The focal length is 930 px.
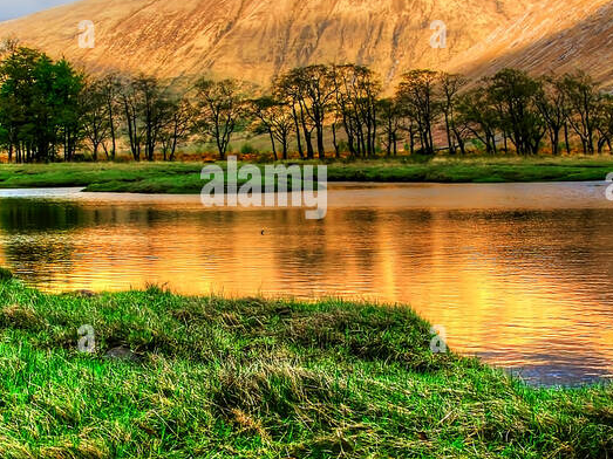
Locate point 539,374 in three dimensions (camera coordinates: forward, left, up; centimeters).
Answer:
(1469, -363, -227)

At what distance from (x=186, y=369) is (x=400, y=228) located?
105ft

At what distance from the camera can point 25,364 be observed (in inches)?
452

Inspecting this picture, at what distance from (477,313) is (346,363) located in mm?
8035

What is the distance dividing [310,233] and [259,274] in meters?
14.1

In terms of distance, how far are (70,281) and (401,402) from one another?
1668 cm

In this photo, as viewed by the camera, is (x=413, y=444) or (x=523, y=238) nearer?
(x=413, y=444)

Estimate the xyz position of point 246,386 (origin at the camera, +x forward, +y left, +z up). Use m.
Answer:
(10.11, 0.66, -1.72)

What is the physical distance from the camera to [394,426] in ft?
30.2

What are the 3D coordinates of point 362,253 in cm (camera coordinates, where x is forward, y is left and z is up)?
(3274, -195, -85)

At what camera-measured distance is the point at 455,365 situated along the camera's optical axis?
13336 mm

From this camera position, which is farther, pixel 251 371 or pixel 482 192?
pixel 482 192

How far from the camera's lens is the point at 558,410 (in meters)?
9.89

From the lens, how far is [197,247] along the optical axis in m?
35.1

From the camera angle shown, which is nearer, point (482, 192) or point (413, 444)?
point (413, 444)

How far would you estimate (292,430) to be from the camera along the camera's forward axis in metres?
9.18

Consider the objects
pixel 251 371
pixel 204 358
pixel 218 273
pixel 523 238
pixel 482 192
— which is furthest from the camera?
pixel 482 192

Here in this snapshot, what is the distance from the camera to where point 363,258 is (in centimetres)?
3128

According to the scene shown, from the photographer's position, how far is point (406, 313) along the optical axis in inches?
669

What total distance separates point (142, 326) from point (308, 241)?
73.8 feet

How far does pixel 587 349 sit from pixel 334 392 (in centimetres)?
800

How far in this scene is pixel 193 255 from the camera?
32155 mm

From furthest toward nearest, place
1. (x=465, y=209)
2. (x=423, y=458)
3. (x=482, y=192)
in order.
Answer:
1. (x=482, y=192)
2. (x=465, y=209)
3. (x=423, y=458)
